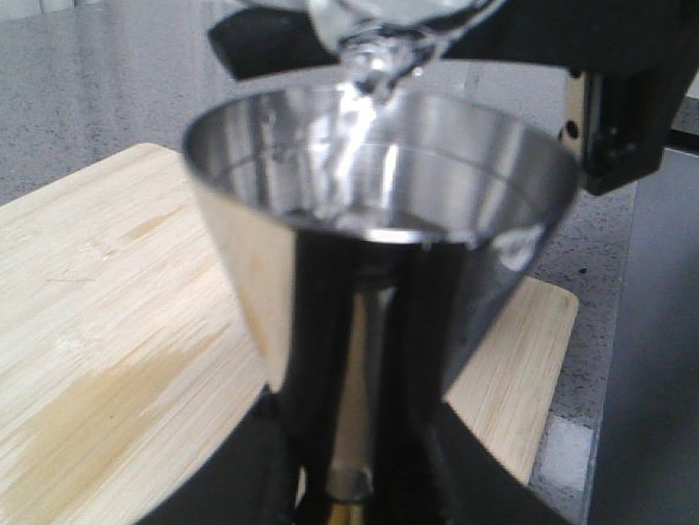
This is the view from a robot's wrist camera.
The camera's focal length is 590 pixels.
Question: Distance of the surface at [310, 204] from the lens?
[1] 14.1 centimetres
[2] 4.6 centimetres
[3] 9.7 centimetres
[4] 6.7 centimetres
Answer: [3] 9.7 centimetres

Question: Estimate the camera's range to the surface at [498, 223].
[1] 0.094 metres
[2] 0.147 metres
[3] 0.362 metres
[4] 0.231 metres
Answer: [1] 0.094 metres

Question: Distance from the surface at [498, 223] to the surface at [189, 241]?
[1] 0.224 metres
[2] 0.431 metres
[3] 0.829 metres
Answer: [1] 0.224 metres

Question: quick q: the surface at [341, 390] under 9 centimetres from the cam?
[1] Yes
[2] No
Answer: [1] Yes

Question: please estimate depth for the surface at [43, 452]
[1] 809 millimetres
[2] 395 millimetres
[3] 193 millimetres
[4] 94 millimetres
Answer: [3] 193 millimetres

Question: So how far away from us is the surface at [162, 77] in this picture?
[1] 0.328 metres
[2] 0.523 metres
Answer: [2] 0.523 metres

